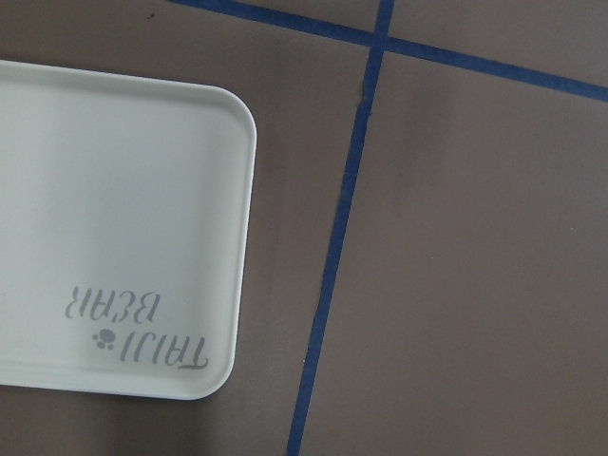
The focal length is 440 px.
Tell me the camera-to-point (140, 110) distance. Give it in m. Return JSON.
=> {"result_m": 0.308}
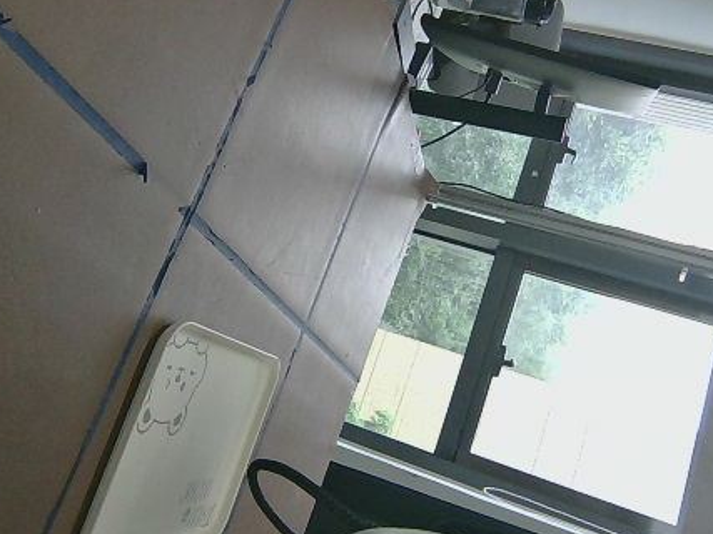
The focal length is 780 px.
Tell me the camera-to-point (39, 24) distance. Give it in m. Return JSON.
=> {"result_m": 0.431}
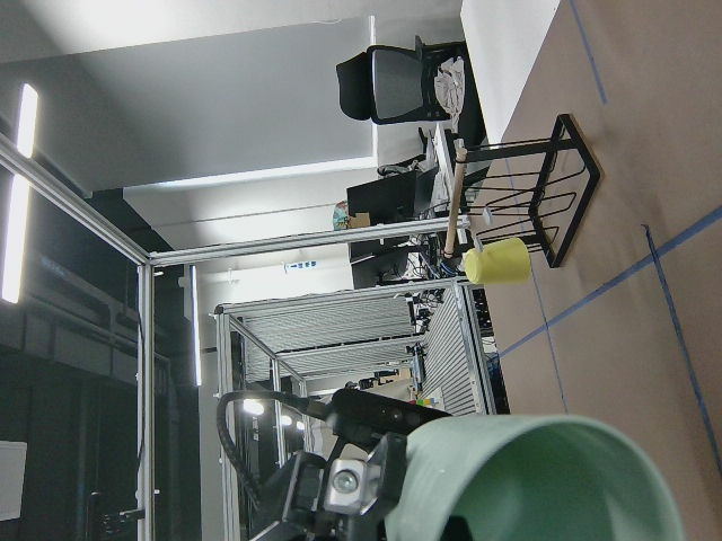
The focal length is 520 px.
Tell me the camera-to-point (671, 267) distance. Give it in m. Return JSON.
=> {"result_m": 0.571}
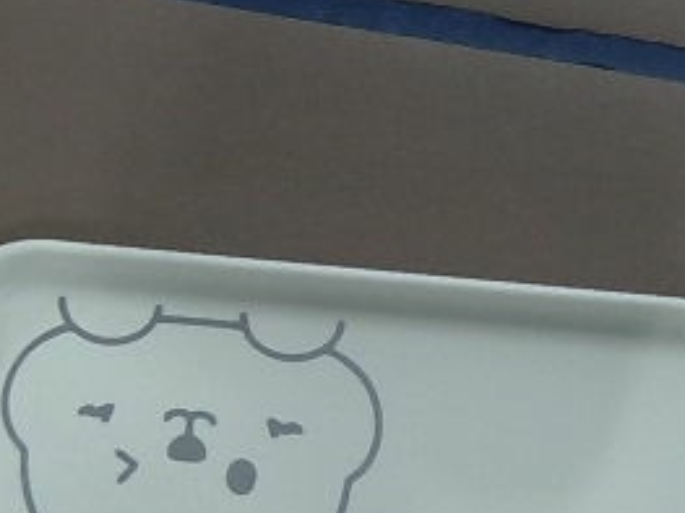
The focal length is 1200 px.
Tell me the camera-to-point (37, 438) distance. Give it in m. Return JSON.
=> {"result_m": 0.324}
